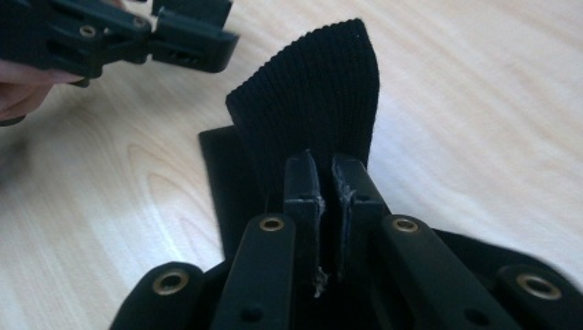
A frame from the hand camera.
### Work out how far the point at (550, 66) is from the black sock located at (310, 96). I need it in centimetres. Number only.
19.5

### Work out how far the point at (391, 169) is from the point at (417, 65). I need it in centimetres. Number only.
8.0

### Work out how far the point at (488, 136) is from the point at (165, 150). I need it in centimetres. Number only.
20.5

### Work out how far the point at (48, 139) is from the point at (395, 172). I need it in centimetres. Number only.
23.7

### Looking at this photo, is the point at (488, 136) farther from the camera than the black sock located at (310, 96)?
yep

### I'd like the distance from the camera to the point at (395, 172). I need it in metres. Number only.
0.179

